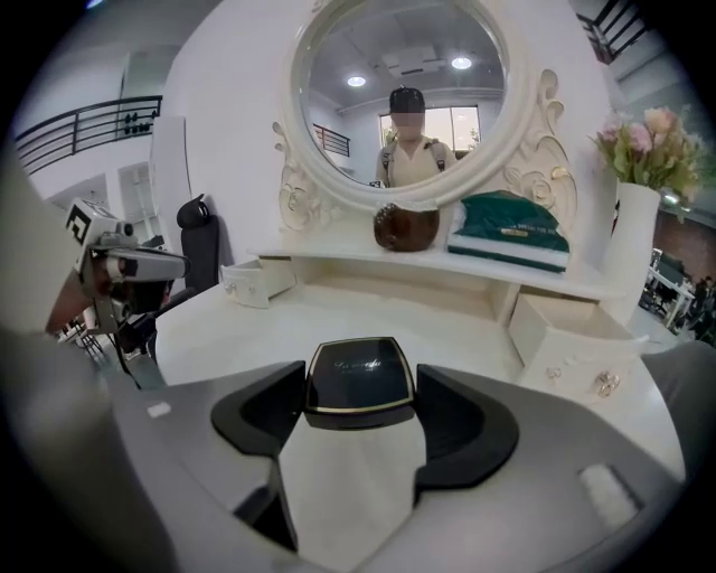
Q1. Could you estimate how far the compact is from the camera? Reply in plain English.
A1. Looks like 3.9 inches.

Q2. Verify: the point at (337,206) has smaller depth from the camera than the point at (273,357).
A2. No

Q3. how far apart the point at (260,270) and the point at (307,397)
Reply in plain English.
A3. Roughly 10.3 inches in a straight line.

